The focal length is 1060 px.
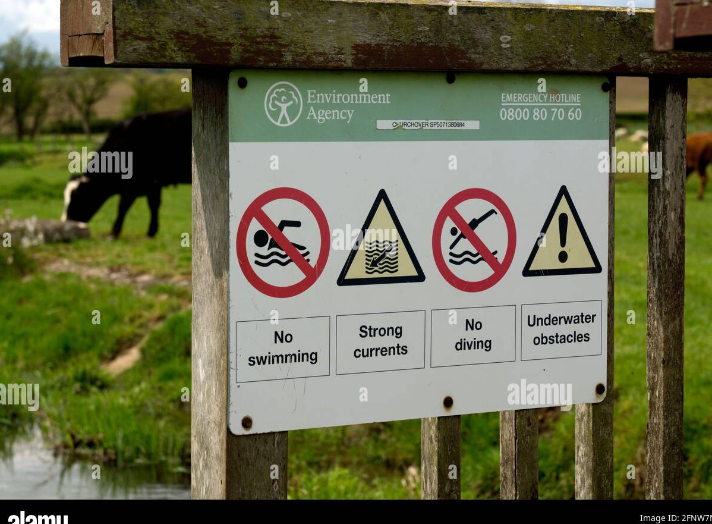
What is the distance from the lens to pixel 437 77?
2.66m

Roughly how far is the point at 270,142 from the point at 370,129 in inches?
10.4

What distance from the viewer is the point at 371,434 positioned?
7.94m

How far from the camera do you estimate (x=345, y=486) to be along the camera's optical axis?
6.66m

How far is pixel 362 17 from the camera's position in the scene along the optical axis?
251 cm

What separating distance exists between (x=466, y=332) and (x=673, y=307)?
671 millimetres

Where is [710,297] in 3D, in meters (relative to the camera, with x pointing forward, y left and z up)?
(9.30, -3.12, -0.31)

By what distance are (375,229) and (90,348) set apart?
7.86 meters

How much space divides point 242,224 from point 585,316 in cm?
103

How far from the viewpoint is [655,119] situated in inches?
118

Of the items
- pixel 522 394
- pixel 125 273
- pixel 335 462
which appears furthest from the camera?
pixel 125 273

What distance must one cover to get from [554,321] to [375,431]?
17.0ft

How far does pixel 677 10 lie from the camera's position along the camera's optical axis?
212cm

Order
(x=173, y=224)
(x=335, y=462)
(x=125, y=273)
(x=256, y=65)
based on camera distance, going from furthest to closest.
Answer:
1. (x=173, y=224)
2. (x=125, y=273)
3. (x=335, y=462)
4. (x=256, y=65)

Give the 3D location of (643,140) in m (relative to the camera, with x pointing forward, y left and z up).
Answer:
(25.74, -7.01, 2.96)

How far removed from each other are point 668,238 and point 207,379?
137 centimetres

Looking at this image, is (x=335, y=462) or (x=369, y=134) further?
(x=335, y=462)

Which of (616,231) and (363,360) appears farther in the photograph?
(616,231)

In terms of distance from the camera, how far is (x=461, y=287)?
273 cm

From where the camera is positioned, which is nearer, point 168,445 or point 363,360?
point 363,360

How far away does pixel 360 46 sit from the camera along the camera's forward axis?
98.5 inches

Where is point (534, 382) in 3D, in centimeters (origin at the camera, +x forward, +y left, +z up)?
(285, -48, -32)

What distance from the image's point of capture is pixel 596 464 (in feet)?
9.72
